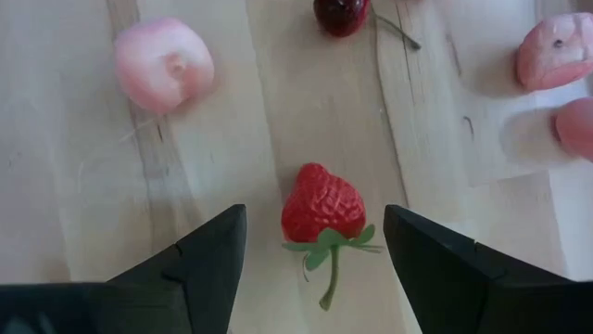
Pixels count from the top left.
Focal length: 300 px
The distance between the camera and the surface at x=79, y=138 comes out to 4.8 in.
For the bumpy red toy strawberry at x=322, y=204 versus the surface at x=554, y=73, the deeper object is the surface at x=554, y=73.
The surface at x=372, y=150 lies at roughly 5.4 in from the camera.
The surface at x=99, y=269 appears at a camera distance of 4.7 in.
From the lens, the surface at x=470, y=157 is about 5.7 in away.
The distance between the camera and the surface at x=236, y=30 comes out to 5.2 in.
